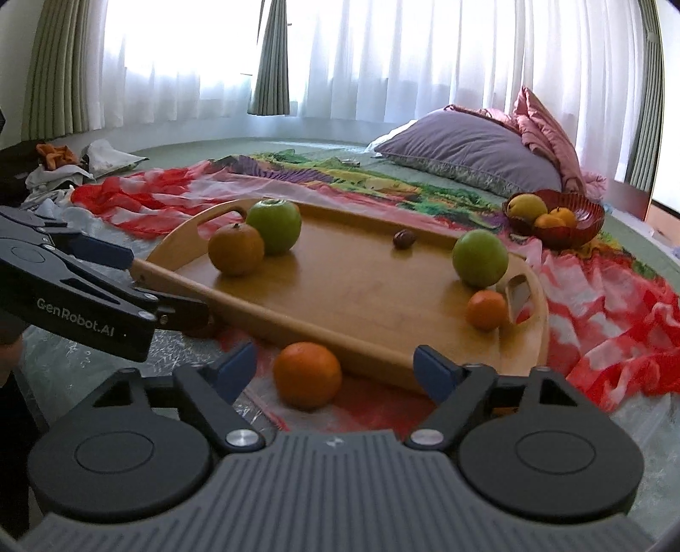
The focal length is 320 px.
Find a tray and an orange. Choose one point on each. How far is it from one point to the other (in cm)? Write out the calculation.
Tray: pixel (350, 294), depth ~ 27.3 cm
Orange: pixel (308, 374), depth ~ 16.7 cm
Offset across the image ~ 4.6 cm
Depth offset = 27.3 - 16.7 = 10.6 cm
Total distance = sqrt(offset across the image**2 + depth offset**2) = sqrt(4.6**2 + 10.6**2) = 11.6 cm
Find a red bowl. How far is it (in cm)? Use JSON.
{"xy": [589, 213], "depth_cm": 46.2}
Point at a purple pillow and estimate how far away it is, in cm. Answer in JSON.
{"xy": [471, 150], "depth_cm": 88.8}
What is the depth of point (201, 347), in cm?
20.3
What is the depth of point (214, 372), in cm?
9.5
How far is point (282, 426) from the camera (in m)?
0.155
